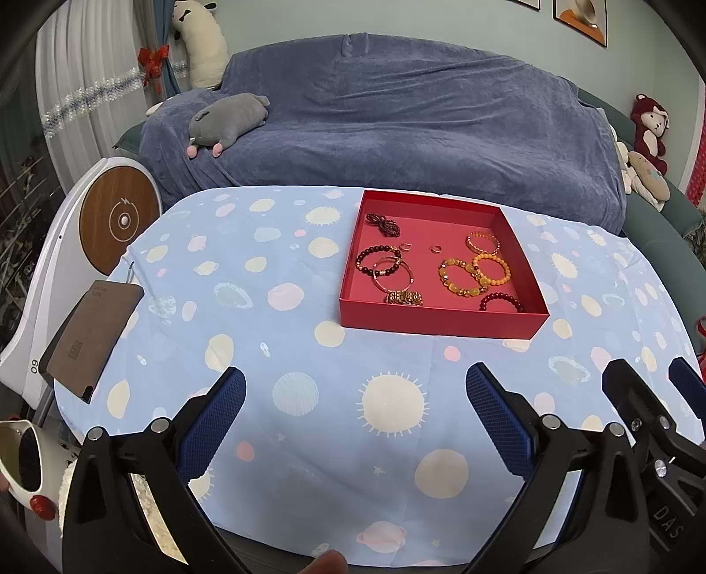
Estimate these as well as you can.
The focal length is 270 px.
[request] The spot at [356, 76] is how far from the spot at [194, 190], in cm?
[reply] 92.2 centimetres
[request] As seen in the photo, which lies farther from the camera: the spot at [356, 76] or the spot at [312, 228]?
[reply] The spot at [356, 76]
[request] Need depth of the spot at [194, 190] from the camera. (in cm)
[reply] 95.6 centimetres
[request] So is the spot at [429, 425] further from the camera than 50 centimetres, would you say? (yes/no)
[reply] No
